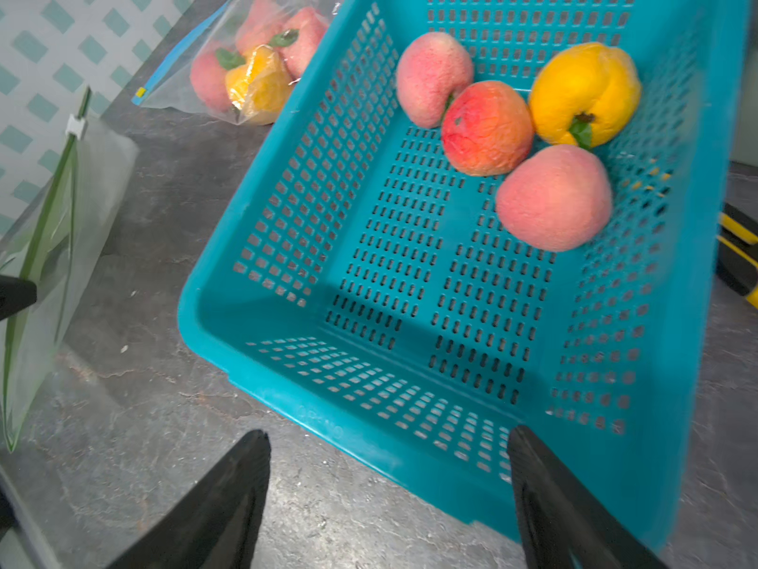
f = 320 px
The teal basket at <413, 333> and the peach at <436, 62>: which one is farther from the gripper's fingertips?
=> the peach
For a robot that picked up the yellow fruit at <587, 87>, which way would it carry it to reach the peach at <436, 62>, left or right in the frame?
=> left
Does a 10 centimetres forward stroke of the gripper leave the fingertips short of the yellow fruit at <587, 87>?
=> yes
Relative to where the teal basket at <413, 333> is in the frame, is the yellow fruit at <587, 87> up or down?
=> up
